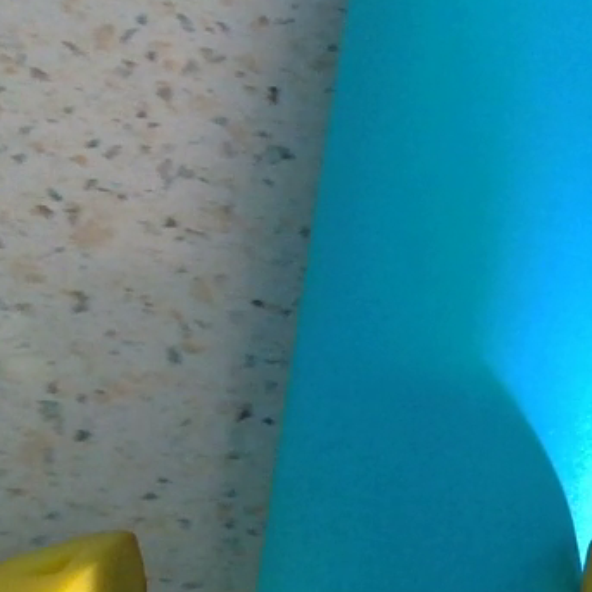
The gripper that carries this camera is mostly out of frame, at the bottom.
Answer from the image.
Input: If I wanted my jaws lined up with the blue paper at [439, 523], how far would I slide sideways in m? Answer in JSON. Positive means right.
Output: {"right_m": 0.011}
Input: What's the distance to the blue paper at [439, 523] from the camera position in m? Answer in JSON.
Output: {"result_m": 0.095}
